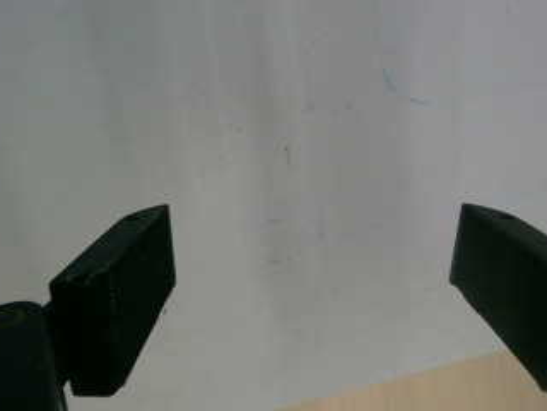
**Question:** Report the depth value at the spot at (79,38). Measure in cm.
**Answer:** 19.2 cm

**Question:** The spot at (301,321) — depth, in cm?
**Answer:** 25.5 cm

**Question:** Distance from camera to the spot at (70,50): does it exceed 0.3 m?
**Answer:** no

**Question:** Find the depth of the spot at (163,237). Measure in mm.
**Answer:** 94 mm

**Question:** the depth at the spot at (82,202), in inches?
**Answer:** 8.4 in

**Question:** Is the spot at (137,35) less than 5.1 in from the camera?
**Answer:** no

